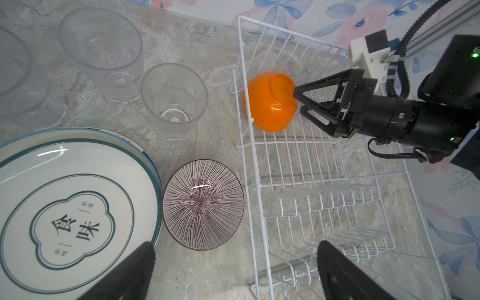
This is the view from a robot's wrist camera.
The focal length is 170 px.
In the camera picture, the vertical way to aim at the orange bowl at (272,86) is up.
Taken left-right from the claw, the orange bowl is located 6.7 cm to the right.
In the gripper's forward direction, the gap from the tips to the orange bowl measures 24.6 cm.
